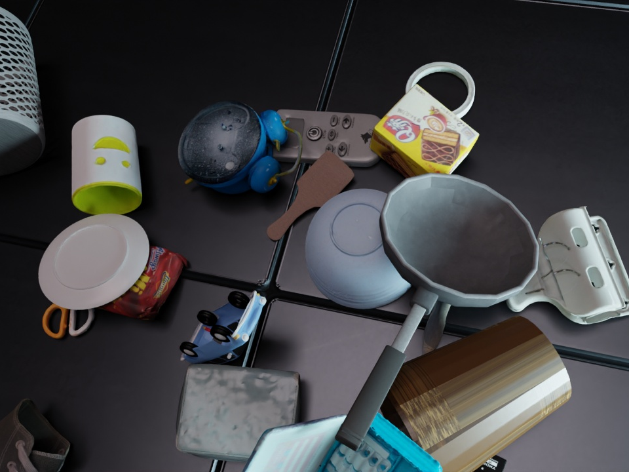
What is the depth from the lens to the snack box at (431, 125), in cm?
75.2
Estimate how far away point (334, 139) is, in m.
0.793
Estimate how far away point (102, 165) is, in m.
0.740
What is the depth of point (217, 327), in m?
0.635
